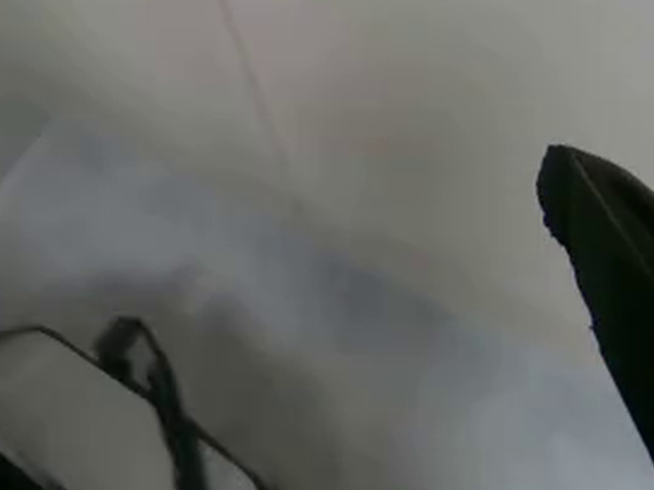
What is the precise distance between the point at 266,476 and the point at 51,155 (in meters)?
0.47

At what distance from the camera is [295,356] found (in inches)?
31.91

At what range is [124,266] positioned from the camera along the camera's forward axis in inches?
34.69

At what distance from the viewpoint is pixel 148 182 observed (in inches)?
36.19

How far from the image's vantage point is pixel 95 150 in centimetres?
95.0

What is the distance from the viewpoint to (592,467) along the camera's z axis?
28.84 inches

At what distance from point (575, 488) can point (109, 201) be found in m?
0.56

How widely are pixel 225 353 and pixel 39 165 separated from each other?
35.5 centimetres

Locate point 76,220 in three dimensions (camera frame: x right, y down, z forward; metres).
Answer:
(-0.299, -0.028, 0.914)

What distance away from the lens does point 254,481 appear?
0.78 metres

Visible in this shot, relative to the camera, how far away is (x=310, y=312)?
0.82 m

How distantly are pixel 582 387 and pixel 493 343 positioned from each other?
0.08m

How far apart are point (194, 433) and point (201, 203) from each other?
257mm

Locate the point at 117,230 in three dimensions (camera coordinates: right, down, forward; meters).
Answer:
(-0.245, -0.016, 0.901)

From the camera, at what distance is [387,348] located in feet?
2.62

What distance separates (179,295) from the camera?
0.86 m

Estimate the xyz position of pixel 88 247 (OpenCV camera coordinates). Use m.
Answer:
(-0.279, 0.004, 0.899)

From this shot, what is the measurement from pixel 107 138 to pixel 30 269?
0.610 feet
